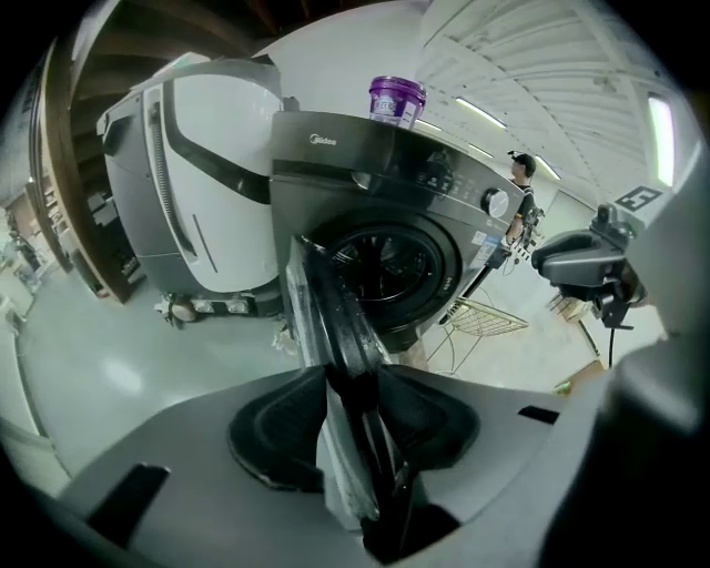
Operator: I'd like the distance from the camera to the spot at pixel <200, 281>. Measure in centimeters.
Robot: 55.2
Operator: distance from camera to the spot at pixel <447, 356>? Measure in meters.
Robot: 1.164
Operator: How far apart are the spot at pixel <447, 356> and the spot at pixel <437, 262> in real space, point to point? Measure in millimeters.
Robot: 1120
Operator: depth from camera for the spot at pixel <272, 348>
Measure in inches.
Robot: 29.4
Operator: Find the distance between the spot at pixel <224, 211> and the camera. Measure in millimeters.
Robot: 431
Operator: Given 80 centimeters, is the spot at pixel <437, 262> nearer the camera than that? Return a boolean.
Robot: true
